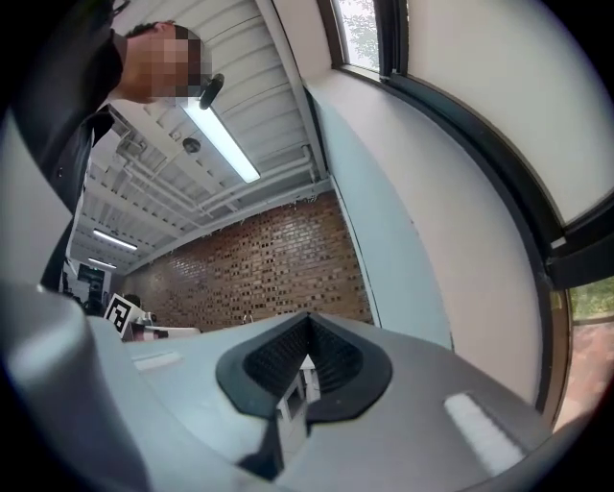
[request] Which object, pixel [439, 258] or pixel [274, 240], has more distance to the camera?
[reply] pixel [274, 240]
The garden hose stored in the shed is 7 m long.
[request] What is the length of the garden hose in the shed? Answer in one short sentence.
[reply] The garden hose is 7 m long.
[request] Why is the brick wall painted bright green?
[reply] The brick wall isn't green; it's brown.
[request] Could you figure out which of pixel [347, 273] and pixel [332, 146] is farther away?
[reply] pixel [347, 273]
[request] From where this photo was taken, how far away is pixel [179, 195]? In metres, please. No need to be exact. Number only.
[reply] 1.9
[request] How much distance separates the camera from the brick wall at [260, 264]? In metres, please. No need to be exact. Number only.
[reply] 1.9
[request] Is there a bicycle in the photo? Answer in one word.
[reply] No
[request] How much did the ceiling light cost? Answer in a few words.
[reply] Can't tell from the photo.
